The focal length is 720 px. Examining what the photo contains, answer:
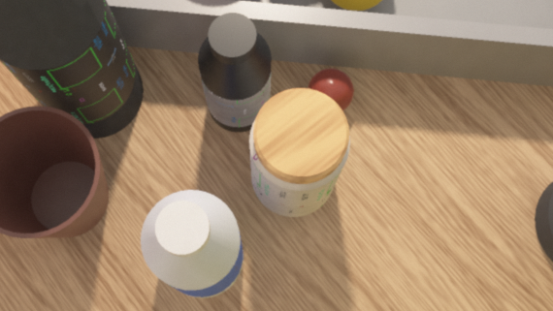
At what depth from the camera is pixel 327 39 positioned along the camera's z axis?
53.2 centimetres

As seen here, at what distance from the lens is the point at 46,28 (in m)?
0.38

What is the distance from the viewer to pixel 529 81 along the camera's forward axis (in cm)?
57.6

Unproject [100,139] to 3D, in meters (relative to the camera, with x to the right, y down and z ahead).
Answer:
(-0.139, -0.012, 0.563)

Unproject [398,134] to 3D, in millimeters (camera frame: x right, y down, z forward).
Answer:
(96, -17, 569)

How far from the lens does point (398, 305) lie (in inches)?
21.11

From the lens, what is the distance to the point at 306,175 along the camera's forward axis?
1.409ft

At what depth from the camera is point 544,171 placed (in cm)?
56.4

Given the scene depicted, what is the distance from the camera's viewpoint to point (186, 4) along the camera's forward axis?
1.677 feet

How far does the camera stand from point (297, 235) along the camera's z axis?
547mm

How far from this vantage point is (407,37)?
0.52 metres
